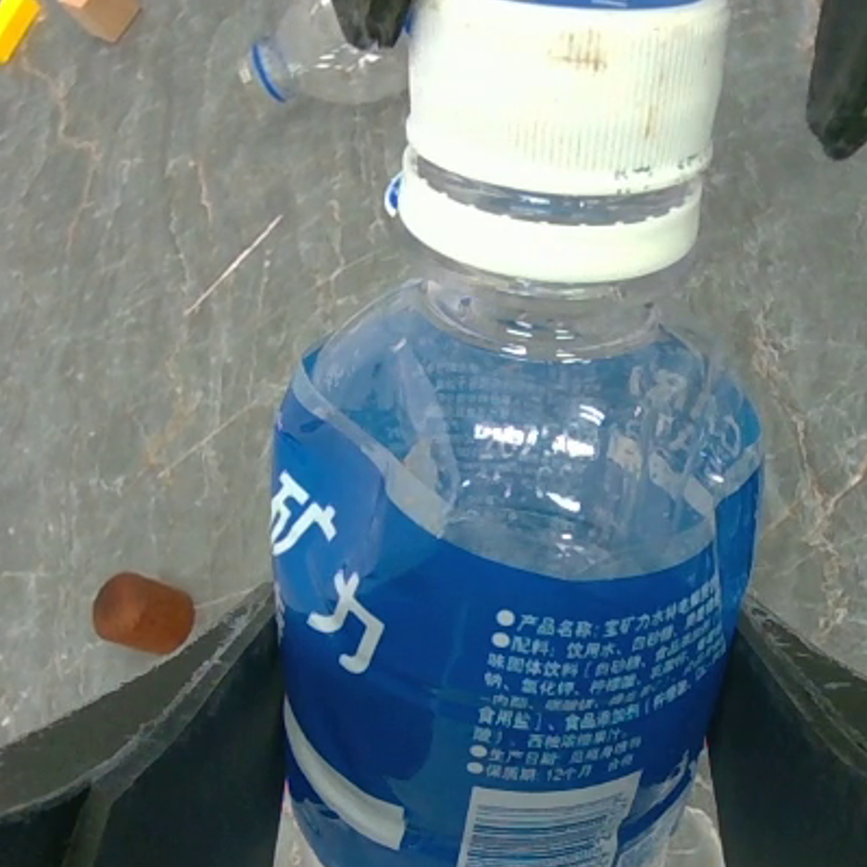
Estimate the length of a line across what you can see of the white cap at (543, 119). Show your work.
True size ≈ 2.8 cm
Endpoints: (412, 111), (711, 130)
Apparent size = √((711 − 412)² + (130 − 111)²) = 300 px
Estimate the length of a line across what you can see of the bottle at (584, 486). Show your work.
True size ≈ 6.1 cm
Endpoints: (272, 486), (761, 486)
Apparent size = 761 − 272 = 489 px
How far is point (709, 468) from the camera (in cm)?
10.8
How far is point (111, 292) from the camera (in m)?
0.499
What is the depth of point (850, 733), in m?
0.089
